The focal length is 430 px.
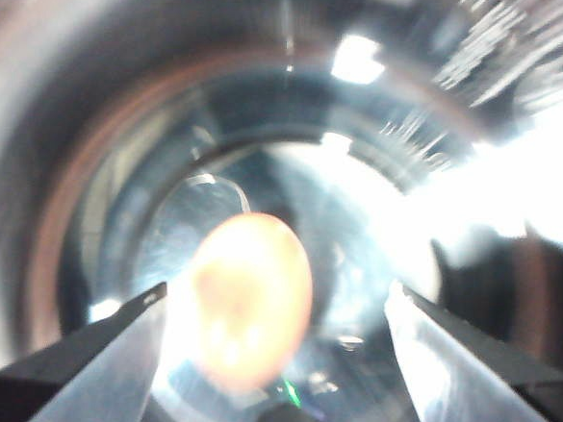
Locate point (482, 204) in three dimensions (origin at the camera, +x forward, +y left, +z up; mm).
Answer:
(167, -77, 3)

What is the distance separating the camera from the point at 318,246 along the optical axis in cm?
19.7

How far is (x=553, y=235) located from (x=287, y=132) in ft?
0.359

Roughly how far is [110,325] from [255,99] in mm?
113

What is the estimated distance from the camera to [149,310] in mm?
107

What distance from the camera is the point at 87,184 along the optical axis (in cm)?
16.4

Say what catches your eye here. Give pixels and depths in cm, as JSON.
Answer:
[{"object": "brown-orange egg", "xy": [248, 301], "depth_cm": 13.1}]

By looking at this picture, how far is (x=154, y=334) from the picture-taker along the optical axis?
4.18 inches

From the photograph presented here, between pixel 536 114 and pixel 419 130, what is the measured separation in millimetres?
46

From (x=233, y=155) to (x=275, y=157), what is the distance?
0.019 metres

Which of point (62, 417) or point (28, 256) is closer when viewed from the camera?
point (62, 417)

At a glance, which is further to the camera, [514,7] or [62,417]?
[514,7]

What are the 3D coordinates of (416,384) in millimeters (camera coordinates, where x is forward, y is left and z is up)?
(105, -32, -42)

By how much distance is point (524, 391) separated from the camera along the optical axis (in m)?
0.068

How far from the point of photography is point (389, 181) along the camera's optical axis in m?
0.195

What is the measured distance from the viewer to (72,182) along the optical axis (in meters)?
0.158

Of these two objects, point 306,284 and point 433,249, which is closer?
point 306,284

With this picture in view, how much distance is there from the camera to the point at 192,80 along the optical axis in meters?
0.167
